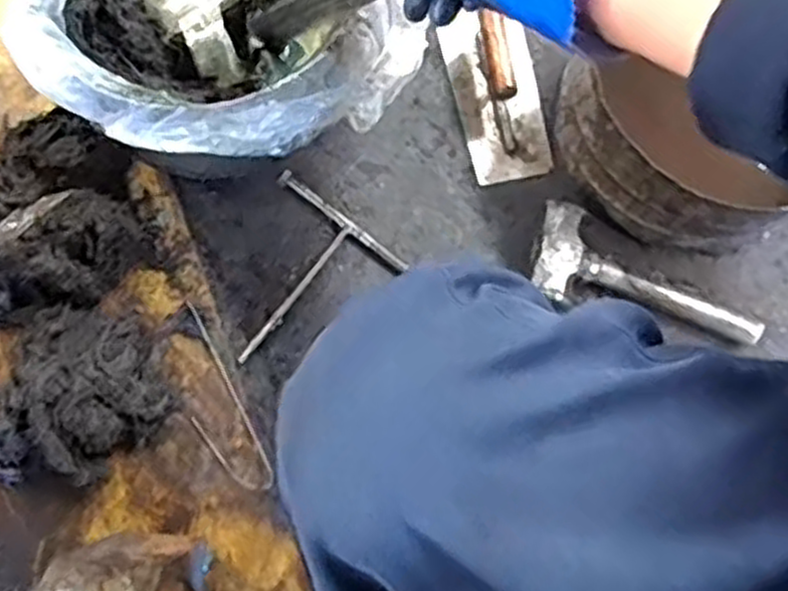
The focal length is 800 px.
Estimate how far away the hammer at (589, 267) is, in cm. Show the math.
Edges: (545, 209), (757, 344)
True span across the view: about 24.1 cm
Apparent span = sqrt((757 - 545)^2 + (344 - 209)^2) = 251 px
Depth = focal length * true span / apparent span = 800 * 24.1 / 251 = 76.8 cm
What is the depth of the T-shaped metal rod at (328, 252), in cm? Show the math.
Edges: (236, 362), (407, 264)
True span across the view: about 19.6 cm
Apparent span = sqrt((407 - 236)^2 + (362 - 264)^2) = 197 px
Depth = focal length * true span / apparent span = 800 * 19.6 / 197 = 79.6 cm
